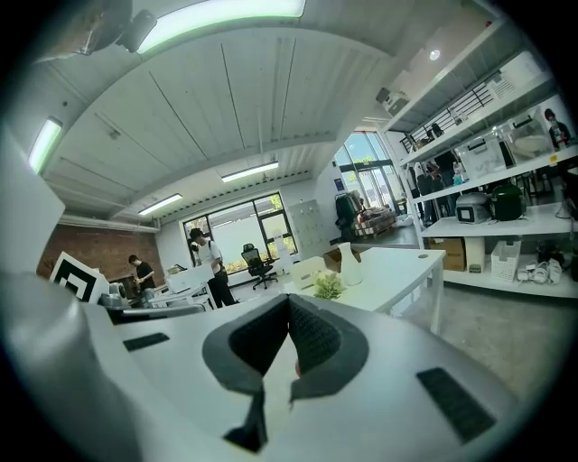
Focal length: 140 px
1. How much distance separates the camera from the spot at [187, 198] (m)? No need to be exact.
Approx. 3.2 m
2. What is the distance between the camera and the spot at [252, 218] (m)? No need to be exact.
Approx. 4.3 m
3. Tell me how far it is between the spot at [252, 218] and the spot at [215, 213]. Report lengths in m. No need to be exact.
Approx. 1.3 m
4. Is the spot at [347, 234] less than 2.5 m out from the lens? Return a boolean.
False
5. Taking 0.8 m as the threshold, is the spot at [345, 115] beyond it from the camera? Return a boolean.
True
